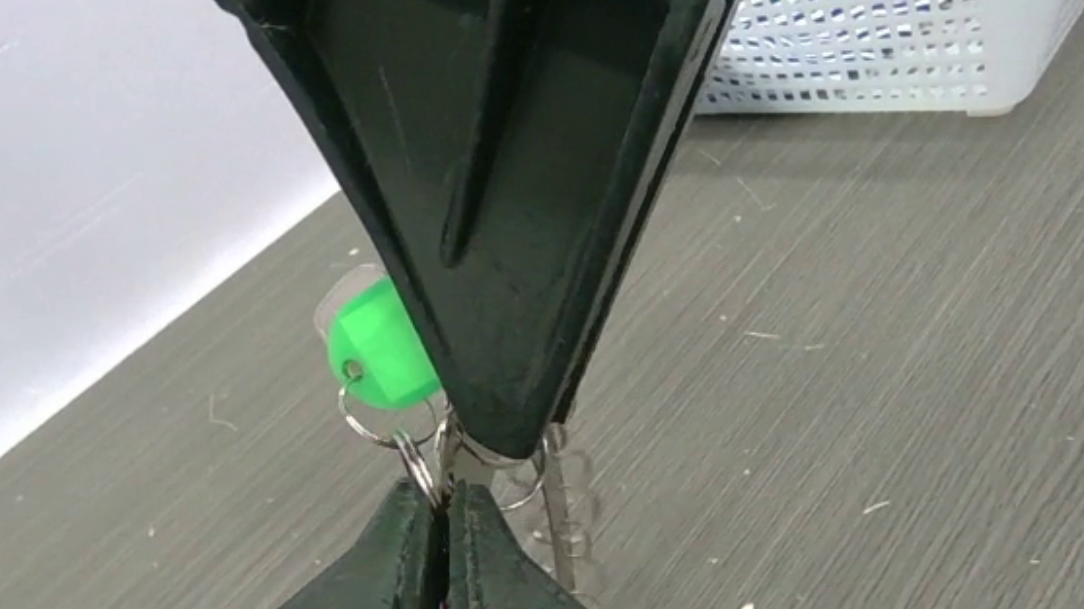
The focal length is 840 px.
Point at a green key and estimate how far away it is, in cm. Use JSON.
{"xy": [376, 353], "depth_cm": 15.1}
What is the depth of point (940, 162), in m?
0.441
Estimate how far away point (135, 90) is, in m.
0.630
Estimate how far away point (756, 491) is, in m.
0.332
